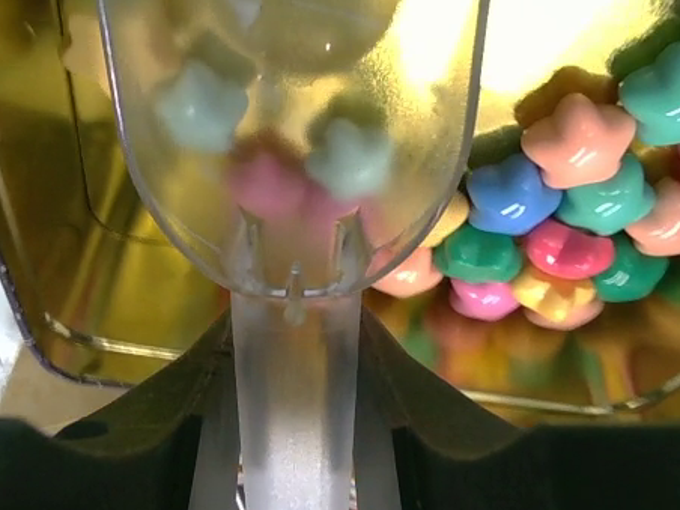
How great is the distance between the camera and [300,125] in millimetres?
97

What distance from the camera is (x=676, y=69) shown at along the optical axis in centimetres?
13.0

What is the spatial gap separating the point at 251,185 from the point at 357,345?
1.45 inches

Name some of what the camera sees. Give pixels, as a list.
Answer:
- clear scoop (289, 69)

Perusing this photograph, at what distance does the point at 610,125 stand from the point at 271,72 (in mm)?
86

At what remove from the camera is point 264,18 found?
8.7 cm

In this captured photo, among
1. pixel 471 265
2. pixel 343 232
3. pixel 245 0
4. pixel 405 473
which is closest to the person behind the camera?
pixel 405 473

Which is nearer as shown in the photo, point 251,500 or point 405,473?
point 405,473

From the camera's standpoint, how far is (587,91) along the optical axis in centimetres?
14.1

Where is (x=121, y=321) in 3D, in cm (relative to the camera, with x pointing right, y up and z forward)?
(-6.2, -1.9, 16.4)

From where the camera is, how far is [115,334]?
0.16 metres

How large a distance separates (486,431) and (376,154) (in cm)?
4.9

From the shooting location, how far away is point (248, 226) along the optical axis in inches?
4.10

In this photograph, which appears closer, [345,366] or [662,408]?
[345,366]

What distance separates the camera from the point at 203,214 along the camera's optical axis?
0.10 meters

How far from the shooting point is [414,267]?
175 mm

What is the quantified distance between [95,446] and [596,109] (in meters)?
0.13

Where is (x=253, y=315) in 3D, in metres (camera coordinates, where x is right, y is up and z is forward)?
(-0.017, -0.012, 0.114)
